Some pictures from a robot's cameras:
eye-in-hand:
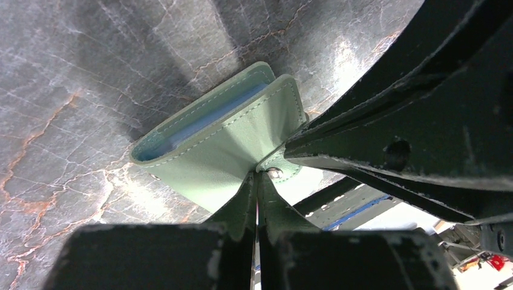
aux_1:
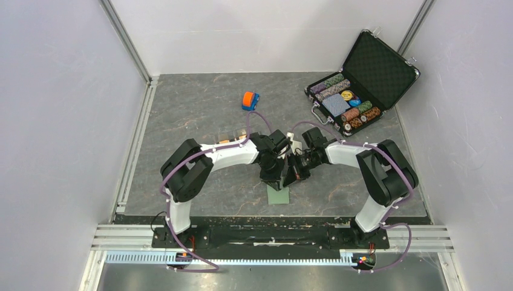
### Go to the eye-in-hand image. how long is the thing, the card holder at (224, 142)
~72 mm

